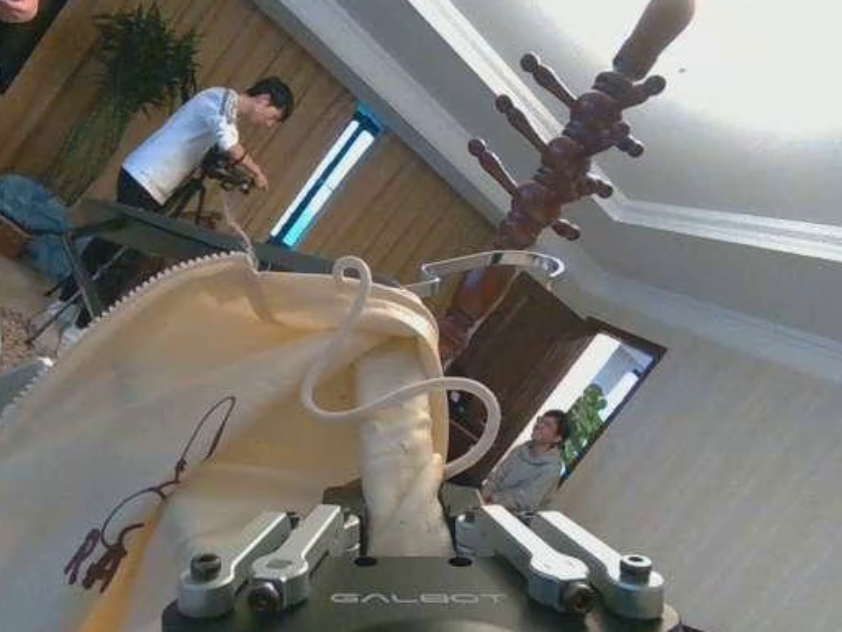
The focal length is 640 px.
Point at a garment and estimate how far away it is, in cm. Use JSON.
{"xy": [525, 480], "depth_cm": 400.8}
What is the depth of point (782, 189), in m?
2.903
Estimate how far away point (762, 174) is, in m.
2.895
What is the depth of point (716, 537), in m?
3.637
